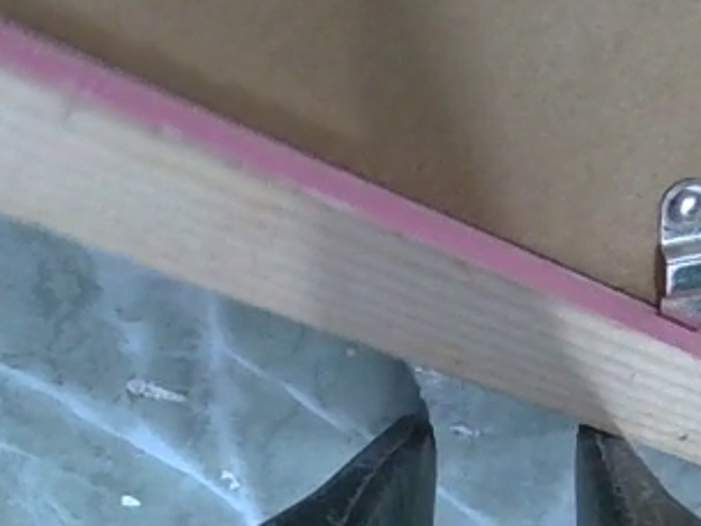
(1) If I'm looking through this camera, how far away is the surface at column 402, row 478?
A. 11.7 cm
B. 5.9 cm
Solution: A
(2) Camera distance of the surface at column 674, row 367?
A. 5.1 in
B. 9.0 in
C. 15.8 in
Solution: A
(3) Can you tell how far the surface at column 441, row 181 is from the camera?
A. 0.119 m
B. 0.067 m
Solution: A
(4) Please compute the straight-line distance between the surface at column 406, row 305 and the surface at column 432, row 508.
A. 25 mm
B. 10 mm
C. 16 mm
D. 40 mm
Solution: D
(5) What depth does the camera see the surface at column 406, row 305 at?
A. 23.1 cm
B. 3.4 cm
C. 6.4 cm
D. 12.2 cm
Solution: D
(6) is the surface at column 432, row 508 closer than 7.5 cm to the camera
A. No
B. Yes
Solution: A
